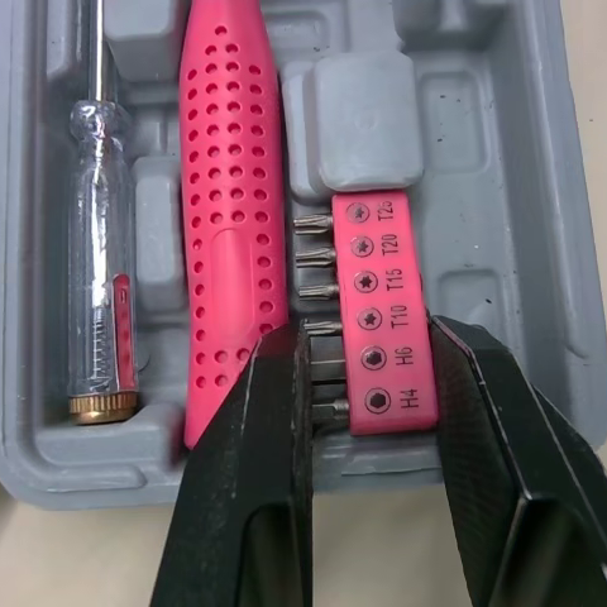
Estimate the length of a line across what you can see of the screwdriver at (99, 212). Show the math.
True size: about 1.3 cm
Opposite edges: (68, 213), (133, 211)
Apparent size = sqrt((133 - 68)^2 + (213 - 211)^2) = 65 px
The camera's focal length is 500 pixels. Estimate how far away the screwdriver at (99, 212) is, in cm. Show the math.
Depth = focal length * true size / apparent size = 500 * 1.3 / 65 = 10.0 cm
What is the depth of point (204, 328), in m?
0.097
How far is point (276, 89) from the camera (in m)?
0.105
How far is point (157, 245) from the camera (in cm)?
10.6
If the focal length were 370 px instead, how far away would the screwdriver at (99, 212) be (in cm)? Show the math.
Depth = focal length * true size / apparent size = 370 * 1.3 / 65 = 7.4 cm
